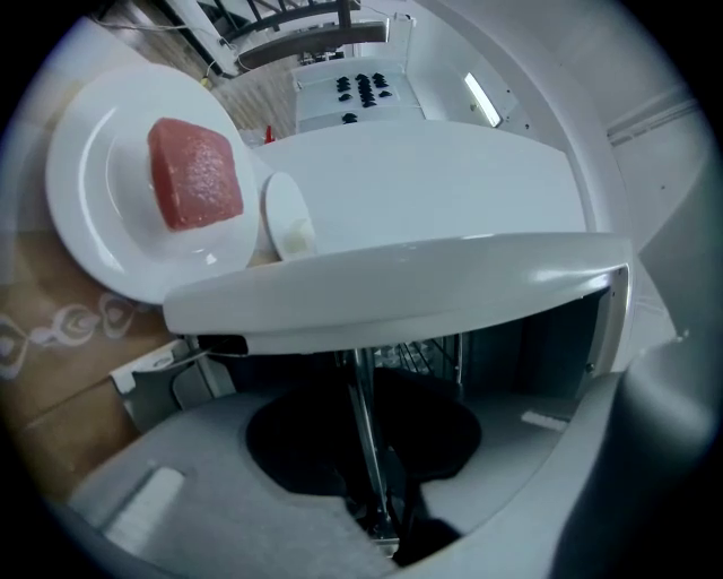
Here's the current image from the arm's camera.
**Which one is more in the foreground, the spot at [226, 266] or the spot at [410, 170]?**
Should be the spot at [226, 266].

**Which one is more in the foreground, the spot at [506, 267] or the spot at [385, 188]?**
Should be the spot at [506, 267].

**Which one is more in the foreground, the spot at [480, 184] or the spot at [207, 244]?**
Should be the spot at [207, 244].

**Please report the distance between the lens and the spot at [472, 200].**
Roughly 19.9 in from the viewpoint.

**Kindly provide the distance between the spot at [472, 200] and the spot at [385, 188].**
My estimate is 12.5 in.

